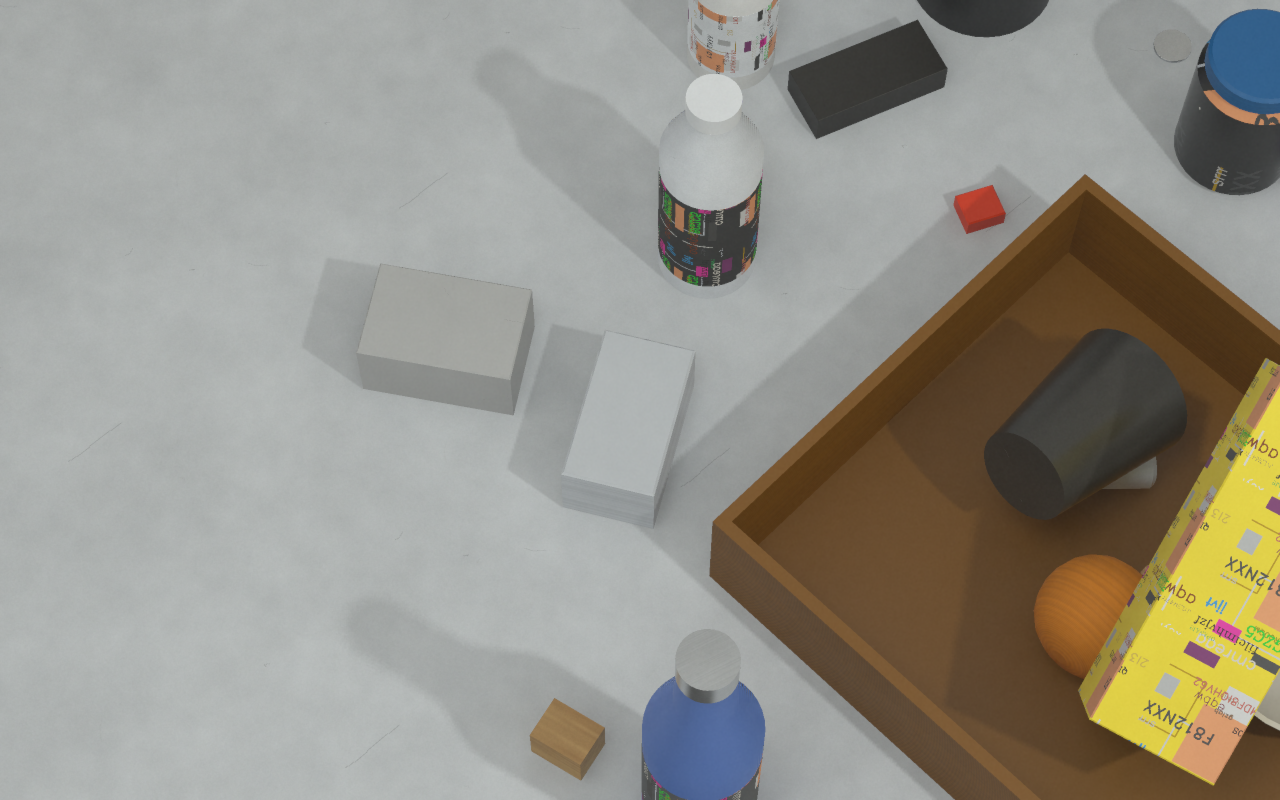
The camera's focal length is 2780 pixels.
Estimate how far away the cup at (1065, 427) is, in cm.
147.6
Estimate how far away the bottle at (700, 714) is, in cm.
134.3
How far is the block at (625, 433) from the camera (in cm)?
152.7
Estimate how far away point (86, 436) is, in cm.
157.1
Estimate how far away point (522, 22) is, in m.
1.694
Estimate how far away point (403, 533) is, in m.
1.545
